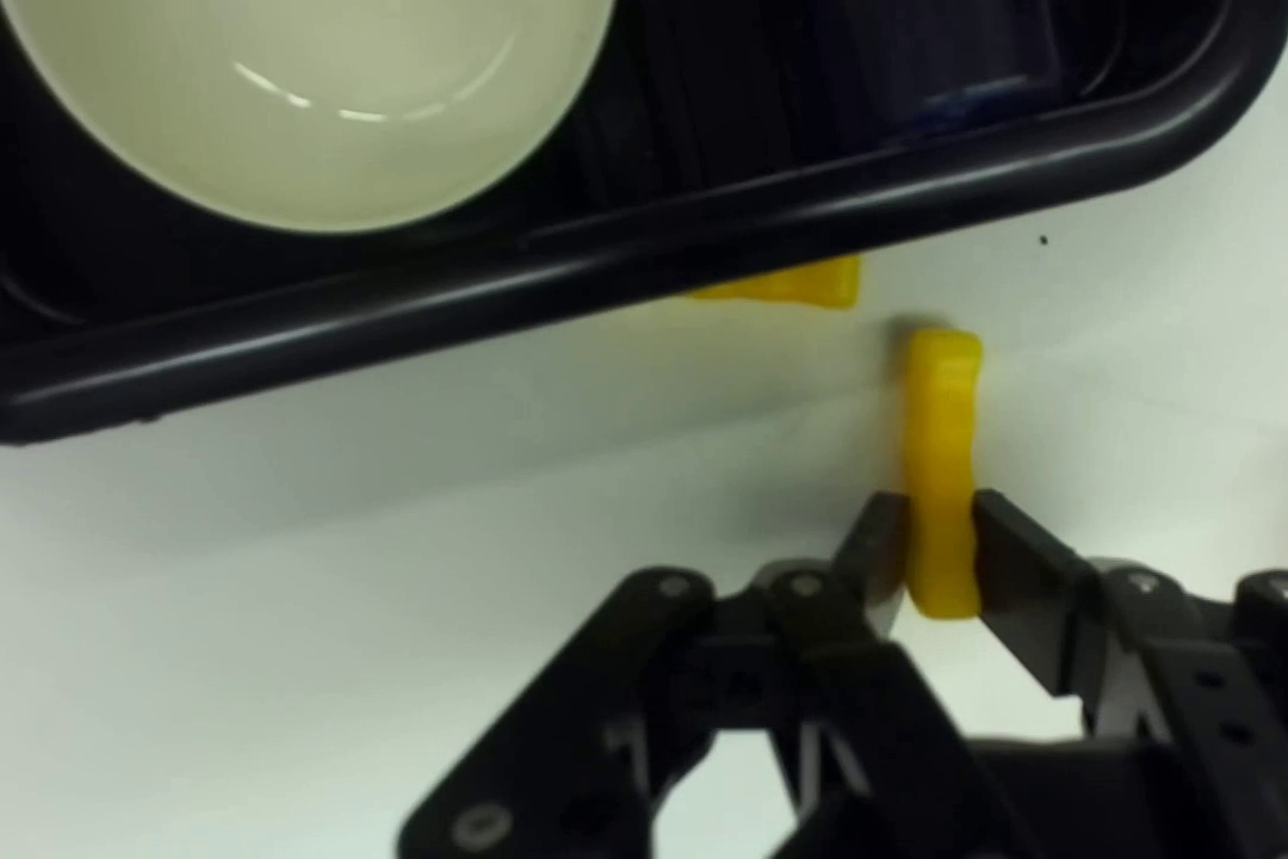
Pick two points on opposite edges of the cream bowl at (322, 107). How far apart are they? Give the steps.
Actual span ≈ 6.4 cm
Opposite edges: (72, 117), (562, 117)
Apparent span = 562 − 72 = 490 px
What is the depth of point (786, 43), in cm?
15.3
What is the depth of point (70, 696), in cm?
16.4
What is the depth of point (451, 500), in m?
0.163
